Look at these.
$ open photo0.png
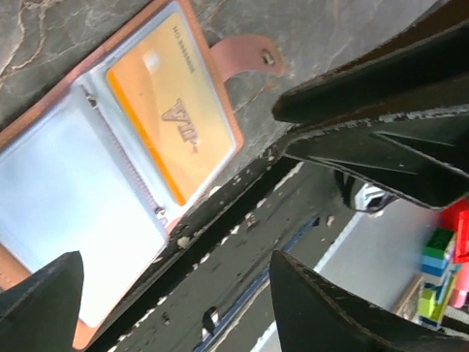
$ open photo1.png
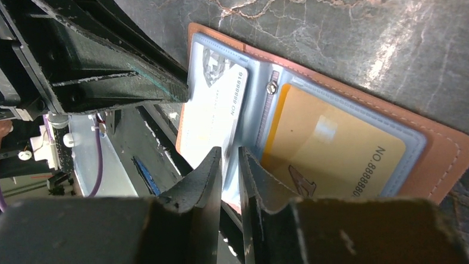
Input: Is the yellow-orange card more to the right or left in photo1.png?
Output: Right
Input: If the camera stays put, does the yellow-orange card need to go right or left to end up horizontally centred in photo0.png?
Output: Right
